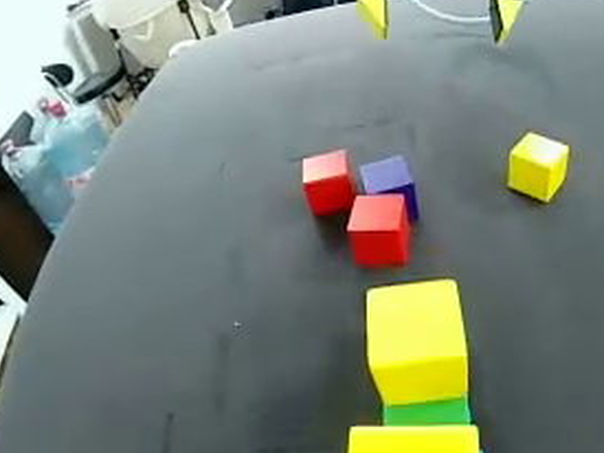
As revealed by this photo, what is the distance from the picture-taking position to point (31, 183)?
174.1 centimetres

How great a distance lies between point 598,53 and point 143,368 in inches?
20.41

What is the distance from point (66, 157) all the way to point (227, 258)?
183.8cm

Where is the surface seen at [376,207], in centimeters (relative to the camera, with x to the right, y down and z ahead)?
(4.3, -1.1, 26.8)

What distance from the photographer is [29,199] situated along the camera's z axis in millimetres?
1739

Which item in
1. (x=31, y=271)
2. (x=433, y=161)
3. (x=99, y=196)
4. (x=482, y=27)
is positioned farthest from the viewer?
(x=31, y=271)

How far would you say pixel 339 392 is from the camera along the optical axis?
8.85 inches

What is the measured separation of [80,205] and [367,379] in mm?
367

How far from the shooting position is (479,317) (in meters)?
0.23

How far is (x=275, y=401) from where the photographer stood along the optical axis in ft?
0.76

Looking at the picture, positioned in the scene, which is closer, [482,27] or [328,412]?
[328,412]

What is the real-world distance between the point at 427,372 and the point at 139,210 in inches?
13.13

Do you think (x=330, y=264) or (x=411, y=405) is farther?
(x=330, y=264)

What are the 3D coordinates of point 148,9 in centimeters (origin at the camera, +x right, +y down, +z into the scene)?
(-68.4, -90.8, 172.6)

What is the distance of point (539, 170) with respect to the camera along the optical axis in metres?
0.26

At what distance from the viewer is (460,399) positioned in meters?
0.14

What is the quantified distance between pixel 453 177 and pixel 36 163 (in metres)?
1.93

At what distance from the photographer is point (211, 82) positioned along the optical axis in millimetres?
562

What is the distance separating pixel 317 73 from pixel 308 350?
339 millimetres

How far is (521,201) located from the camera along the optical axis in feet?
0.93

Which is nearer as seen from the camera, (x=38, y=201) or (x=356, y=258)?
(x=356, y=258)

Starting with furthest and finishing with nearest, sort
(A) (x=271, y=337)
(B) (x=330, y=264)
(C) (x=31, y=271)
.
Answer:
(C) (x=31, y=271) → (B) (x=330, y=264) → (A) (x=271, y=337)

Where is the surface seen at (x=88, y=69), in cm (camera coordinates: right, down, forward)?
(-137.0, -99.8, 257.3)
